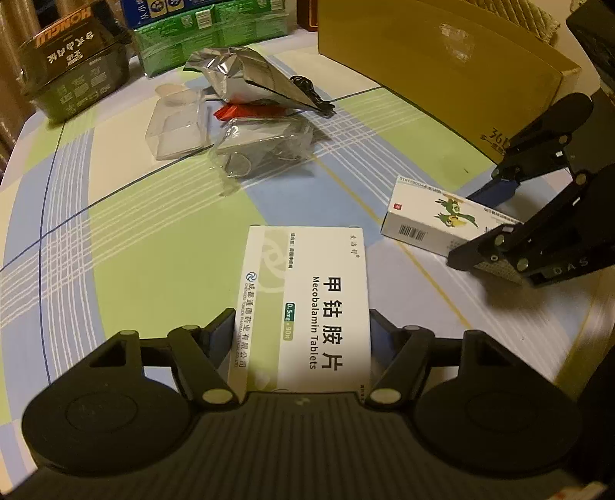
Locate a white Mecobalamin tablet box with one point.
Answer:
(307, 292)

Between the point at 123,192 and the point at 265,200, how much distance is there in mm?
141

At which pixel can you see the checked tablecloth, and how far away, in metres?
(153,239), 0.197 metres

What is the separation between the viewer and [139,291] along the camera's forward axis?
175 millimetres

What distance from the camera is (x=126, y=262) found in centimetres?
18.7

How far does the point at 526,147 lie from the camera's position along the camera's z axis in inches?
6.11

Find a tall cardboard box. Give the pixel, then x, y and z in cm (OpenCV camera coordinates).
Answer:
(441, 69), at (13.8, -17.7, 22.8)

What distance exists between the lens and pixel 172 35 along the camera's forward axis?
11.79 inches

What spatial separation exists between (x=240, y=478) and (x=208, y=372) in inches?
1.49

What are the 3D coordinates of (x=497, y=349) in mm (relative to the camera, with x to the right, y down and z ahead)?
(60, 34, 71)

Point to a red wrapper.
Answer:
(246, 112)

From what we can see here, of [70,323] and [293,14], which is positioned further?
[293,14]

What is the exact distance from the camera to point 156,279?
0.180 m

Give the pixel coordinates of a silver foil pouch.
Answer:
[246, 77]

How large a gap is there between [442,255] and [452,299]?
3.3 cm

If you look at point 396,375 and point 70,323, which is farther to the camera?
point 70,323

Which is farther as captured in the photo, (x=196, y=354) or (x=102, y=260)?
(x=102, y=260)

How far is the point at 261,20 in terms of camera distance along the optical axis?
36.3cm

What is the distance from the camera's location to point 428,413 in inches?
1.96

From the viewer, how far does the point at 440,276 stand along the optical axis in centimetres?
17.9

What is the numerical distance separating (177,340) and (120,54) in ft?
1.451

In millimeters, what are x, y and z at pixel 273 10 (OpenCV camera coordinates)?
(-55, -389, 358)

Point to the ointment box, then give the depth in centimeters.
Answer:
(434, 219), 17.4 centimeters
